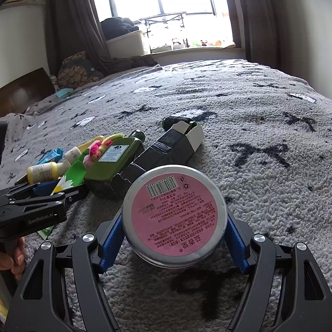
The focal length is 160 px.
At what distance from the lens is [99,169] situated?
6.38 inches

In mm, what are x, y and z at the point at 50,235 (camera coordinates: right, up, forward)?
(-138, -82, 136)

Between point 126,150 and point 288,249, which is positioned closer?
point 288,249

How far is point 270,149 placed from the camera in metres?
0.17

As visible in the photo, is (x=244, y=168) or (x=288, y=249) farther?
(x=244, y=168)

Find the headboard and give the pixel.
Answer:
[14, 97]

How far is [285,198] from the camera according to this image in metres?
0.11

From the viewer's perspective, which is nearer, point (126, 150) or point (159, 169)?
point (159, 169)

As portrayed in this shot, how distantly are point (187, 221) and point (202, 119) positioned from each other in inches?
8.14

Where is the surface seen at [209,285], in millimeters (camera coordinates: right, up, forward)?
(28, -80, 80)

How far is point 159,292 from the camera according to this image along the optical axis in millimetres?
84

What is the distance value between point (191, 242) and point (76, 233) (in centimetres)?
12.5

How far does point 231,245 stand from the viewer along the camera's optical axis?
8.0 cm

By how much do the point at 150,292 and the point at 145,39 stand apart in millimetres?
1915

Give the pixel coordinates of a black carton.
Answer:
[162, 155]

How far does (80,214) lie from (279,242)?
0.20 metres

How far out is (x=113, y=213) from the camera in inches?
5.86

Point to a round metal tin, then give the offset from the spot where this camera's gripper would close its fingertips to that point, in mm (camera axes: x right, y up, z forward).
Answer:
(173, 212), offset (-2, 11, -40)

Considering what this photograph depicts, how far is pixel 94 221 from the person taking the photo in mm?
144

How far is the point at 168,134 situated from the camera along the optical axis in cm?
17.2
